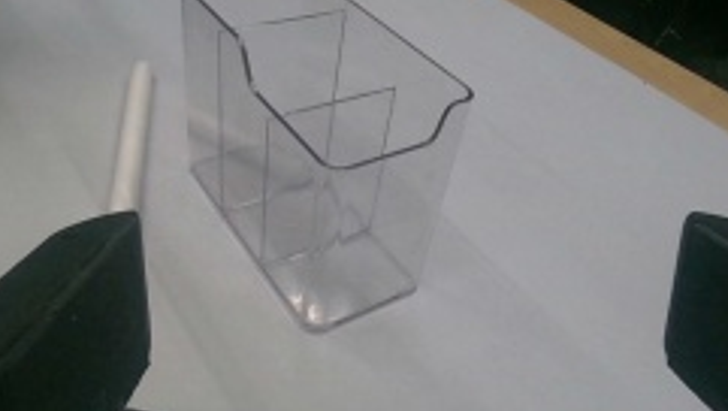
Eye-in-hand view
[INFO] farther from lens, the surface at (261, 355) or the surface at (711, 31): The surface at (711, 31)
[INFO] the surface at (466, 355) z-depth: 27.2 centimeters
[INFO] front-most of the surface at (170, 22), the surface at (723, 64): The surface at (170, 22)
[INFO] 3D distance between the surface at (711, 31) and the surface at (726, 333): 230.2 centimeters
